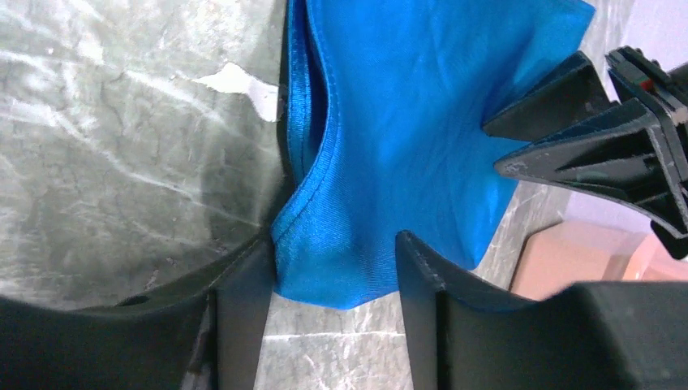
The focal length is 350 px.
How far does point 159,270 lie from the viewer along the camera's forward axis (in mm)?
124

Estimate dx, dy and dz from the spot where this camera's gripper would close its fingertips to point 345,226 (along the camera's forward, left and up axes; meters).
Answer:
(0.012, -0.003, 0.004)

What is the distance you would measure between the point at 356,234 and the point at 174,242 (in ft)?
0.260

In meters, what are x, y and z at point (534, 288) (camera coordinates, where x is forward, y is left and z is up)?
(0.431, -0.227, -0.116)

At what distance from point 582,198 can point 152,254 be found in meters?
0.624

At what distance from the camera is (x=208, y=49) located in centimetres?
11.4

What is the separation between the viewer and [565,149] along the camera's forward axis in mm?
205

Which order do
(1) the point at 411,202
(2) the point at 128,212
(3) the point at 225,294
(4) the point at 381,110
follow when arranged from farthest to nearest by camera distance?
(1) the point at 411,202 > (4) the point at 381,110 > (2) the point at 128,212 > (3) the point at 225,294

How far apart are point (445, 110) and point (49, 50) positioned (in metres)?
0.185

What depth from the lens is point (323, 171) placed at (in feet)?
0.475

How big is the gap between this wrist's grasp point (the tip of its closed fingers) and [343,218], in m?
0.014

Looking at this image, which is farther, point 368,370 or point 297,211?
point 368,370

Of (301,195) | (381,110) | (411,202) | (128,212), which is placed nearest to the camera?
(128,212)

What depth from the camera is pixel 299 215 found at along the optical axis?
0.472 ft

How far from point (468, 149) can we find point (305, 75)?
0.510 feet

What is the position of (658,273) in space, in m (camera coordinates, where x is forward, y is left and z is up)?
(0.364, -0.322, -0.084)

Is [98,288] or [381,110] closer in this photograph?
[98,288]

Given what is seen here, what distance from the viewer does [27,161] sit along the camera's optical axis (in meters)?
0.091

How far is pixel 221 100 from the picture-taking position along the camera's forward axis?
12.2 centimetres

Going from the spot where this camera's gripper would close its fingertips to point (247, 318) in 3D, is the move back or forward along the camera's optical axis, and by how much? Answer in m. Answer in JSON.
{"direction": "back", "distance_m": 0.043}

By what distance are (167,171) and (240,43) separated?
1.98 inches

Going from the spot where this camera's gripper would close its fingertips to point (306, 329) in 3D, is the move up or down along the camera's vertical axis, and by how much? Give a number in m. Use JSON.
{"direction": "down", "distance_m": 0.055}

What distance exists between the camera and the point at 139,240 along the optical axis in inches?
4.58

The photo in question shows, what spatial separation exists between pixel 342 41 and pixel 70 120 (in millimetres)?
102

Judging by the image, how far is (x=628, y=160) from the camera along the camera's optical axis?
20.0 centimetres

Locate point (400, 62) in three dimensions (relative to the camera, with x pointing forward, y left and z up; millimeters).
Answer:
(178, -25, 66)
